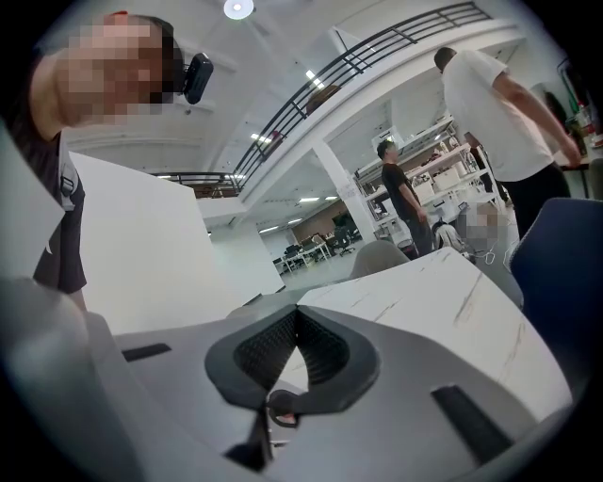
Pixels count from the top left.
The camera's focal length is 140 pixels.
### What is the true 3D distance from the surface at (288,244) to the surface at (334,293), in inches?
approx 225.2 inches

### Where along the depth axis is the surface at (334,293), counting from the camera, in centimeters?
Somewhere near 60.2 centimeters.

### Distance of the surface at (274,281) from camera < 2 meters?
nope

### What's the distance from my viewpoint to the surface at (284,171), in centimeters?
264.8 centimeters from the camera.

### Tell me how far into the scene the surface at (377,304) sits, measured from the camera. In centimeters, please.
I'd say 37.5 centimeters.

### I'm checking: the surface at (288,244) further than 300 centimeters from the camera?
yep

